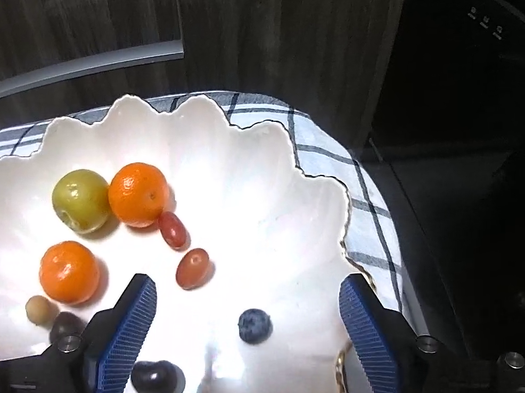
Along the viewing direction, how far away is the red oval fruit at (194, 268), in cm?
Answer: 20.0 cm.
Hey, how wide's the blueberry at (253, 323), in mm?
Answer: 20 mm.
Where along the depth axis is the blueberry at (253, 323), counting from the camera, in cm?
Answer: 18.0 cm.
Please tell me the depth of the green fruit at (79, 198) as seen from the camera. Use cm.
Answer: 20.8 cm.
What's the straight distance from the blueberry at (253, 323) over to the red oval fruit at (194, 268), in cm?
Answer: 5.1 cm.
